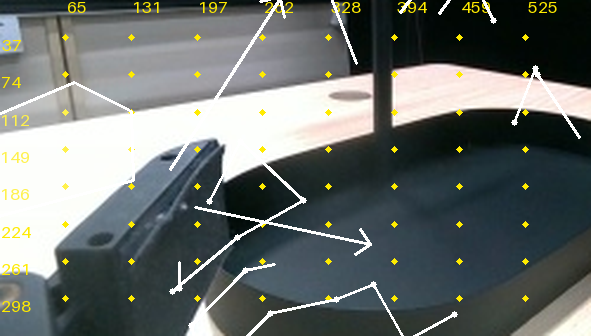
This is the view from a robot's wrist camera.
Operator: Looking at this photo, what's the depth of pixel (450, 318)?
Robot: 171 mm.
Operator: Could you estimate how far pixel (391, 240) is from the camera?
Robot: 264 mm.
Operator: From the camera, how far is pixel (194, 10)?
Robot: 1396 mm.
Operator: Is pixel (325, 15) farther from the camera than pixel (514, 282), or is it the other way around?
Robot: Pixel (325, 15).
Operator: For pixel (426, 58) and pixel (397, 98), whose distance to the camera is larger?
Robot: Pixel (426, 58).
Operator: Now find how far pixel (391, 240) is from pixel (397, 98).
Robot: 330 mm.
